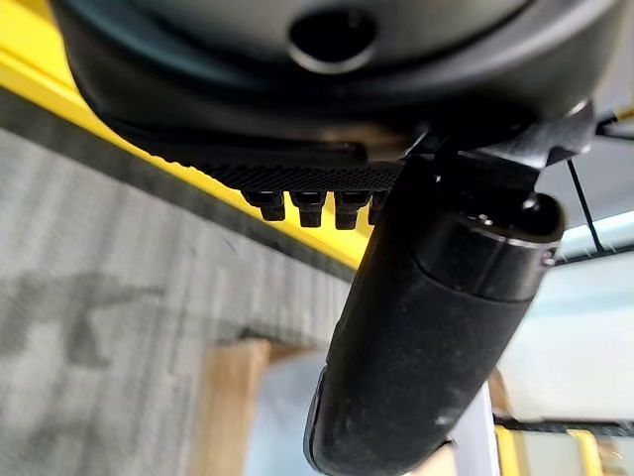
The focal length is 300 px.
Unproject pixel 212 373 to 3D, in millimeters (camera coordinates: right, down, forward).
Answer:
(-250, 260, 633)

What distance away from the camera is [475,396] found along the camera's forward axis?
0.07m

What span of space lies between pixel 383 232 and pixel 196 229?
764 millimetres

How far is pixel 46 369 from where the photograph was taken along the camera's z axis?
0.48 metres

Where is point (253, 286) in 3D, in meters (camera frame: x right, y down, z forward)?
(-0.216, 0.100, 0.830)

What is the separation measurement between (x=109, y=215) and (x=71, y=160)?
0.12 meters

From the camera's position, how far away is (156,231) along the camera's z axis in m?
0.67

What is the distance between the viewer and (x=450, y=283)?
5.8 cm

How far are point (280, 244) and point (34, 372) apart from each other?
0.61m

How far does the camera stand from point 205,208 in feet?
2.55

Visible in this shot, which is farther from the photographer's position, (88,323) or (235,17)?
(88,323)

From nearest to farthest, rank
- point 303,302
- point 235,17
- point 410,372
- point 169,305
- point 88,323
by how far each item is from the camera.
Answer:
point 235,17 < point 410,372 < point 88,323 < point 169,305 < point 303,302

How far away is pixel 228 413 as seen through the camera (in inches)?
22.40

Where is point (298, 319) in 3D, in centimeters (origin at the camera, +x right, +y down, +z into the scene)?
(-10.1, 21.8, 93.5)

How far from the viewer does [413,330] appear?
0.208 ft

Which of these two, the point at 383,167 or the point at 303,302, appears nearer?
the point at 383,167

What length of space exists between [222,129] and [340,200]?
2.27 inches

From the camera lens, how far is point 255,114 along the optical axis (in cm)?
5.7

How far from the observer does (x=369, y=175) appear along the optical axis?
77mm

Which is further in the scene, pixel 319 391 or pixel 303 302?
pixel 303 302

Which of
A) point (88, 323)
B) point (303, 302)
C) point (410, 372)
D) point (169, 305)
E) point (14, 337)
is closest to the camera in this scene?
point (410, 372)

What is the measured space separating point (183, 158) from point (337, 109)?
3.9cm
